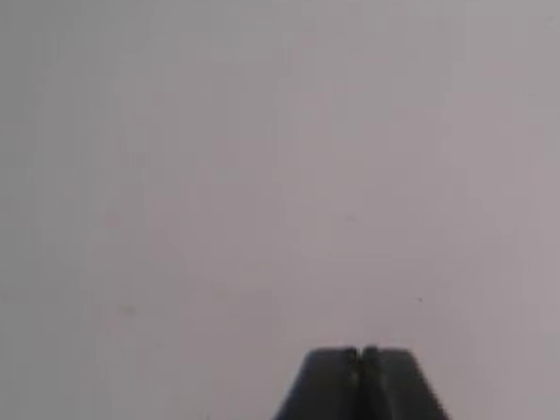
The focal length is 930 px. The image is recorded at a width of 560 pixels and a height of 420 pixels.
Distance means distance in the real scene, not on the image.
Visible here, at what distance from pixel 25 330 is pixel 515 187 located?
297mm

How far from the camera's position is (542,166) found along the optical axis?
533 millimetres

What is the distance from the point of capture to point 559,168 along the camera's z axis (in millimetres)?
533

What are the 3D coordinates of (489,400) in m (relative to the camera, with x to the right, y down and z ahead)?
(0.133, 0.121, 0.588)

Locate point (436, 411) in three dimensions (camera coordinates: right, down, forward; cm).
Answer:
(1.7, 2.1, 9.8)

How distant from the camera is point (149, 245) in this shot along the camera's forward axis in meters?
0.543

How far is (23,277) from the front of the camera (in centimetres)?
54.5

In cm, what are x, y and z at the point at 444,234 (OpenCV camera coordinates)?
(9.8, 1.5, 54.9)

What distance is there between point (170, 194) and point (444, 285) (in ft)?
0.566

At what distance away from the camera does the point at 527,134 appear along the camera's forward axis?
0.527m

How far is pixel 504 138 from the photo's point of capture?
52.8cm

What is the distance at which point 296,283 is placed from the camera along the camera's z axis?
1.827 ft

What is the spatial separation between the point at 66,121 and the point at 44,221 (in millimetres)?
59

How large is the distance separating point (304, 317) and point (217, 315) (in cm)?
5.2

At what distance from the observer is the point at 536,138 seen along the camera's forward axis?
0.527 m

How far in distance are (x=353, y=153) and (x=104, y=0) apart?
6.26 inches

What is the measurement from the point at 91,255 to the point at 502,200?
24.1 cm

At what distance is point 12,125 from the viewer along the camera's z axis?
0.517m
